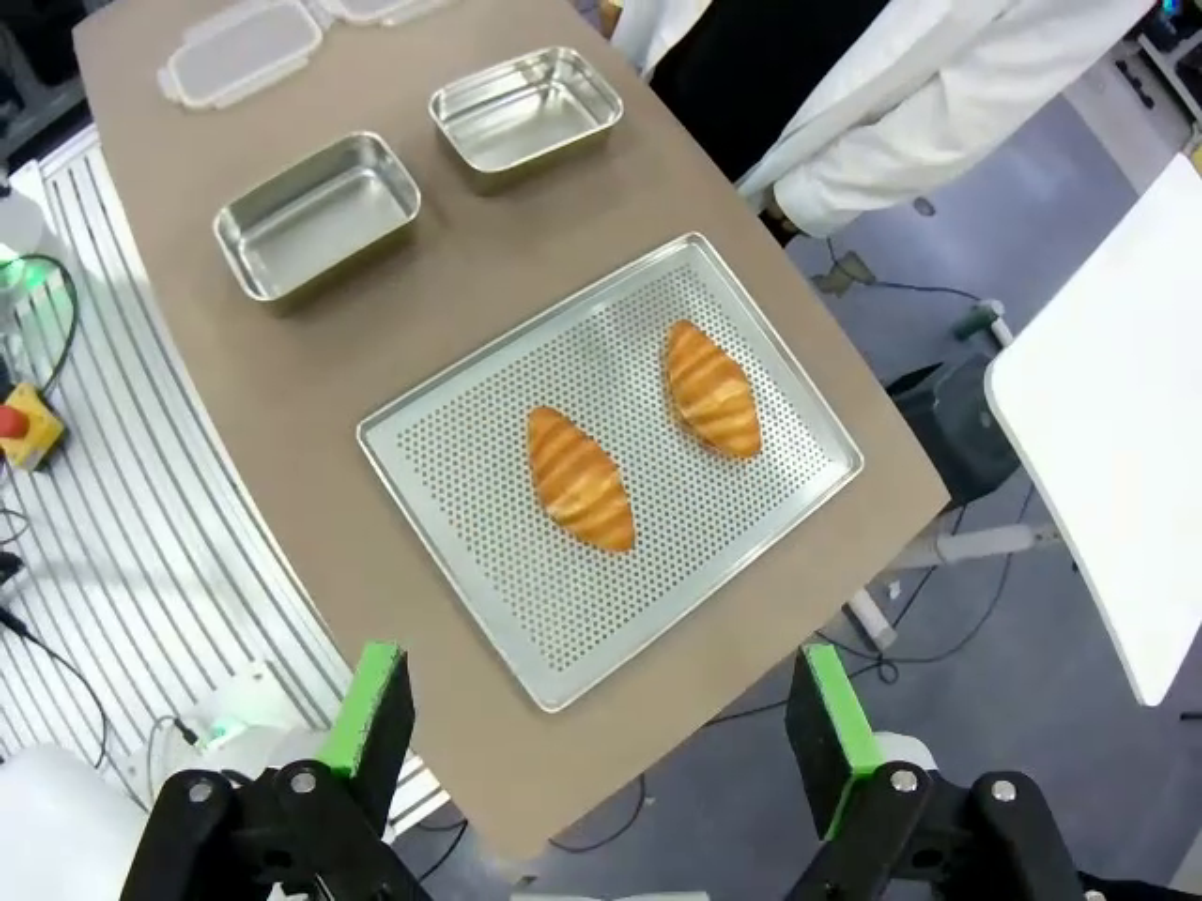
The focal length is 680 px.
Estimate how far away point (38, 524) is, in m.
0.62
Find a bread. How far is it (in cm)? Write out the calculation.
Position in the image: (577, 479)
Edges: (528, 434), (633, 539)
Size in pixels = √((633 - 528)² + (539 - 434)²) = 148 px
True size ≈ 13.0 cm
Depth = focal length · true size / size in pixels = 680 · 13.0 / 148 = 59.7 cm
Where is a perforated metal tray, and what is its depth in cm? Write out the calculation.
Position in the image: (566, 609)
Edges: (519, 326), (710, 594)
Size in pixels = √((710 - 519)² + (594 - 326)²) = 329 px
True size ≈ 30.9 cm
Depth = focal length · true size / size in pixels = 680 · 30.9 / 329 = 63.9 cm
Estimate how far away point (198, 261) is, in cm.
58.7
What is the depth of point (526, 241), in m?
0.66
